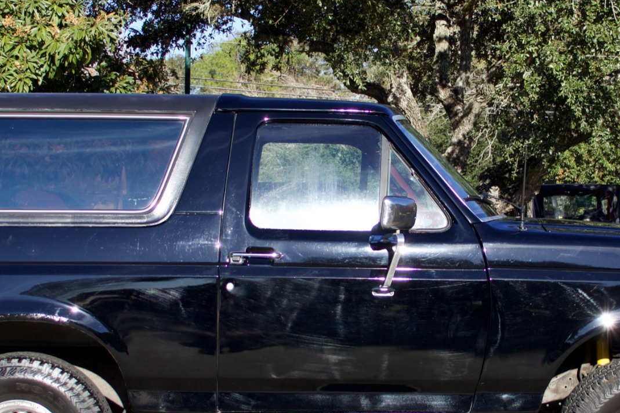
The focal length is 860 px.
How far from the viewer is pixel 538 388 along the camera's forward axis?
14.4 feet

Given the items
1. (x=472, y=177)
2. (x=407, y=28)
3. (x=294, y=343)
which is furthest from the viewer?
(x=472, y=177)

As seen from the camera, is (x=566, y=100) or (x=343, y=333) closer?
(x=343, y=333)

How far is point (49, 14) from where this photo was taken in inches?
427

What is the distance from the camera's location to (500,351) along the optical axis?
14.1ft

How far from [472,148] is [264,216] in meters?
15.6

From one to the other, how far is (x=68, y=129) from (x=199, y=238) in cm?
94

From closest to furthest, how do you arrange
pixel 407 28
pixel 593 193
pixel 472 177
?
pixel 593 193 → pixel 407 28 → pixel 472 177

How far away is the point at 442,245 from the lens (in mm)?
4337

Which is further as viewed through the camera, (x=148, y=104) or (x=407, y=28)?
(x=407, y=28)

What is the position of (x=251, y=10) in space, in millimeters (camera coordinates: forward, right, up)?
(15635, -1072, 3571)

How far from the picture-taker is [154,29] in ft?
50.5

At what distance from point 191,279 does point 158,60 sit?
481 inches

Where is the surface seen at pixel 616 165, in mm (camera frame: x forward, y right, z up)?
(25070, 8827, 1171)

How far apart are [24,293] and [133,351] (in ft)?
2.00

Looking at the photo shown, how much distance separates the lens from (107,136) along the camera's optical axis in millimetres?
4497

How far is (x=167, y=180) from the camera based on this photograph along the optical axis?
4.38 metres

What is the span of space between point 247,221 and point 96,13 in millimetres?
10897

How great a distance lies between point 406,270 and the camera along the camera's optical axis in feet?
14.1

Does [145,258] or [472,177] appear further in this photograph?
[472,177]

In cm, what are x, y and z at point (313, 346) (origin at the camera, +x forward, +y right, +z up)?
(423, 2, -69)

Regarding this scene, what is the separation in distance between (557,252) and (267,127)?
161 cm

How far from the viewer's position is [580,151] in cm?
2484
